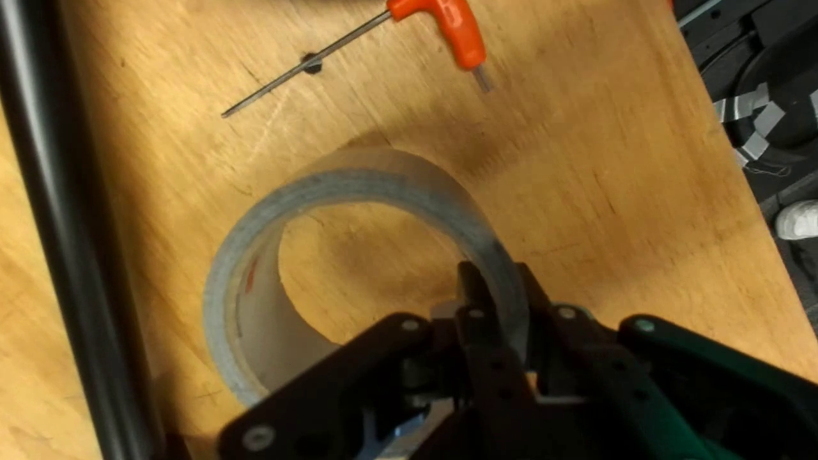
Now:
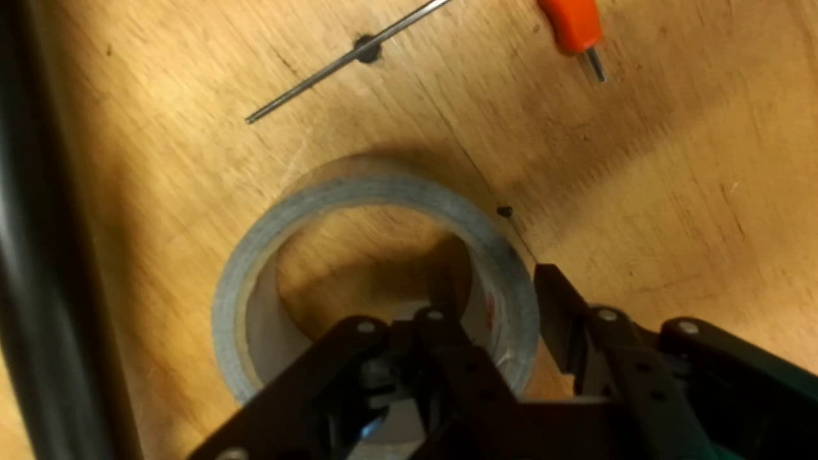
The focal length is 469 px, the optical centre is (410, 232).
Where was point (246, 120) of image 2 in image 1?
[222, 115]
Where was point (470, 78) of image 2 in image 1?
[390, 86]
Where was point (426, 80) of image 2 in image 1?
[356, 87]
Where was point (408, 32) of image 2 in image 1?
[341, 51]
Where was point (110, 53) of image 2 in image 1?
[123, 65]
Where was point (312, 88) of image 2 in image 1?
[270, 92]
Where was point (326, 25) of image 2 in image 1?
[280, 45]
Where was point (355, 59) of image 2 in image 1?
[302, 70]
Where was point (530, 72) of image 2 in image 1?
[437, 82]
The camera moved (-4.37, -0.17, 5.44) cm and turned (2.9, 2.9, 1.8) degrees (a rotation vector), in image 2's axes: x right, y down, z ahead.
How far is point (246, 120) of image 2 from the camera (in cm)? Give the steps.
Match in image 1: (222, 115)
Lens distortion: small
Corrected for the turn = (222, 115) rotated by (-2.9, -2.9, -1.8) degrees = (193, 144)
Shift in x = 193 - 246 = -53 px
Pixels from centre = 193 - 410 = -217 px
Depth = (focal length × move right - pixels from centre × move ahead) / shift = (469 × (-4.37) - (-217) × 5.44) / (-53) = (-2049.53 - (-1180.48)) / (-53) = -869.05 / (-53) = 16.4 cm
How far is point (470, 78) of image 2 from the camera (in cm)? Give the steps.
Match in image 1: (390, 86)
Lens distortion: small
Corrected for the turn = (390, 86) rotated by (-2.9, -2.9, -1.8) degrees = (362, 112)
Shift in x = 362 - 470 = -108 px
Pixels from centre = 362 - 410 = -48 px
Depth = (focal length × move right - pixels from centre × move ahead) / shift = (469 × (-4.37) - (-48) × 5.44) / (-108) = (-2049.53 - (-261.12)) / (-108) = -1788.41 / (-108) = 16.6 cm
